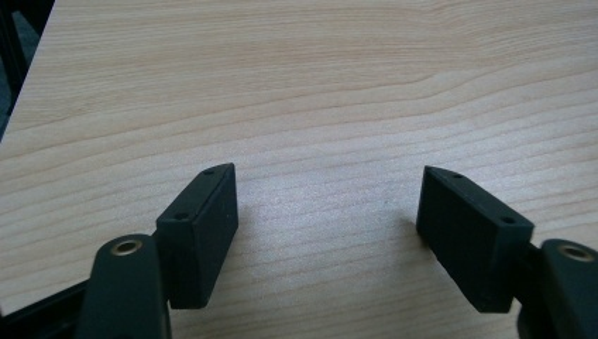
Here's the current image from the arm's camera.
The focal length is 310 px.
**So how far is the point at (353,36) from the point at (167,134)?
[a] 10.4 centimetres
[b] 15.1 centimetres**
[a]

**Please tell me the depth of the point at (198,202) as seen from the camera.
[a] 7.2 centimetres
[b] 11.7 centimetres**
[a]

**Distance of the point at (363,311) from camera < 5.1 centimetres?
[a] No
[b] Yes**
[a]

